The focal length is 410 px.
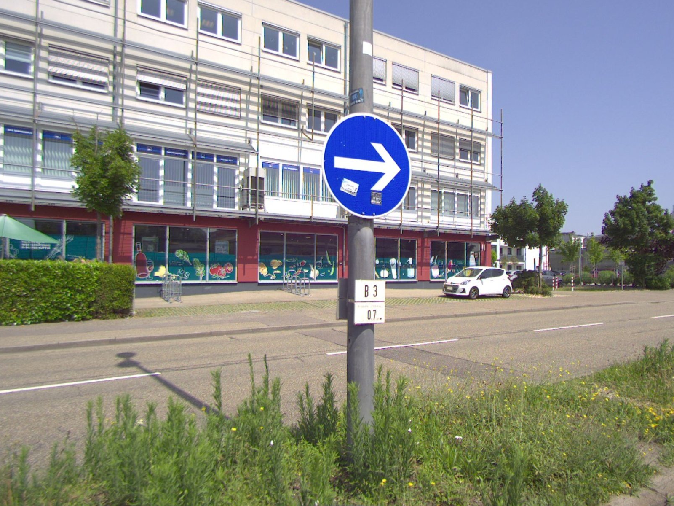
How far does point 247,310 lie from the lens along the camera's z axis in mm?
13283

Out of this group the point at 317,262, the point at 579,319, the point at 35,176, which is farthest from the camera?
the point at 317,262

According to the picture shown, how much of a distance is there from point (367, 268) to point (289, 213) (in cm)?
590

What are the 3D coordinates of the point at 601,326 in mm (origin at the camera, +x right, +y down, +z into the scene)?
(6747, 1788, 10434)

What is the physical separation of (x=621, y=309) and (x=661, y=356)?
1151 cm

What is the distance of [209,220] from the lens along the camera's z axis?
18.9 m

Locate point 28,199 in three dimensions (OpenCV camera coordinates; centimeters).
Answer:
(-1081, -179, 1480)

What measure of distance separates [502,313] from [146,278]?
1415 centimetres

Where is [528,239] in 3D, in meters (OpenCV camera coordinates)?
(10.26, -0.70, 22.04)

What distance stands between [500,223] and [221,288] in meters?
15.0

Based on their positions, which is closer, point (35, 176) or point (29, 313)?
point (29, 313)

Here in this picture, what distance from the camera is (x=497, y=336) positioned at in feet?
29.2

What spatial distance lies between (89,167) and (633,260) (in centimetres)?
3220

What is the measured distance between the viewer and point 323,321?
37.6 ft

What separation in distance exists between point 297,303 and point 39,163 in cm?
1128

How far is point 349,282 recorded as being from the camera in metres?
22.6

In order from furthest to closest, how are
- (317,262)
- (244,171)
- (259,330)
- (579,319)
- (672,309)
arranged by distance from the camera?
(317,262) > (244,171) > (672,309) > (579,319) > (259,330)

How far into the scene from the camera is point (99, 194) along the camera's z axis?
40.1 feet

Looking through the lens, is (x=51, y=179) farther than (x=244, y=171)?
No

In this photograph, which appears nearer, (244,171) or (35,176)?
(35,176)

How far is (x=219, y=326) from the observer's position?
10217 mm

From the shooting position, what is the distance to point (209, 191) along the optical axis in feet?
62.0

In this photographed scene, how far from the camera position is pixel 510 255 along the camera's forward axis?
62.8 meters
